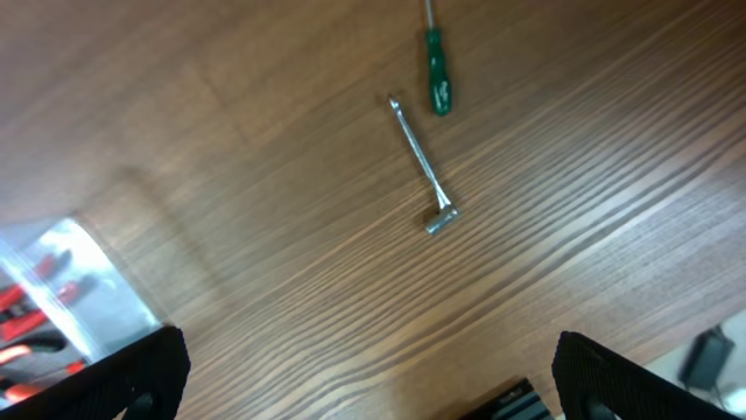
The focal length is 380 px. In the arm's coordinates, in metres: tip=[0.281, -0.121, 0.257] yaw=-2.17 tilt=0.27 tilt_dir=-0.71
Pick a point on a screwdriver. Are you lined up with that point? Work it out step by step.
Screwdriver: pixel (436, 57)
Going straight down, the gripper lands at: (362, 200)
Error right in the picture ~ 0.065 m
Error up in the picture ~ 0.128 m
Picture right, in the arm's axes = (cos(yaw), sin(yaw)) = (cos(-2.17), sin(-2.17)) = (-0.564, -0.826)
Picture up, in the arm's axes = (-sin(yaw), cos(yaw)) = (0.826, -0.564)
Move = error right * picture right + error up * picture up = 0.065 * (-0.564, -0.826) + 0.128 * (0.826, -0.564) = (0.069, -0.126) m
Target = tip + move = (0.281, -0.121) + (0.069, -0.126) = (0.350, -0.247) m
Length of the move = sqrt(0.069**2 + (-0.126)**2) = 0.144 m
Lined up (within 0.02 m)? 0.144 >= 0.02, so no
